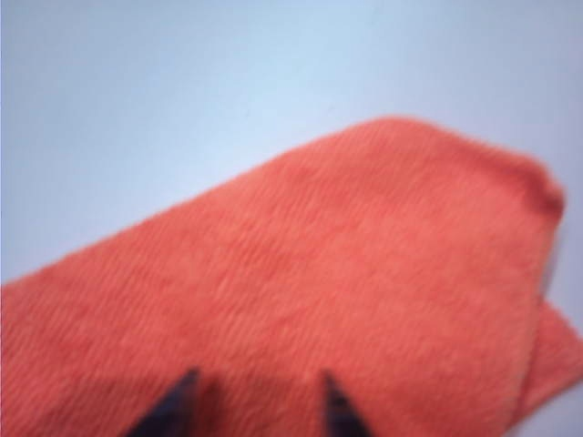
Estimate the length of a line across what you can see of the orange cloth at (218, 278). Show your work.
True span ≈ 15.1 cm
Endpoints: (21, 279), (541, 277)
Apparent span = √((541 - 21)² + (279 - 277)²) = 520 px
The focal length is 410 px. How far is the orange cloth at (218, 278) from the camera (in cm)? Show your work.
Depth = focal length × true span / apparent span = 410 × 15.1 / 520 = 11.9 cm
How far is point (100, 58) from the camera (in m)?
0.18
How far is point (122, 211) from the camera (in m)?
0.14
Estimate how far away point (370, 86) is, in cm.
16.7
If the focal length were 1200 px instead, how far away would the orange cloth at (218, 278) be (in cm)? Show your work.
Depth = focal length × true span / apparent span = 1200 × 15.1 / 520 = 34.8 cm
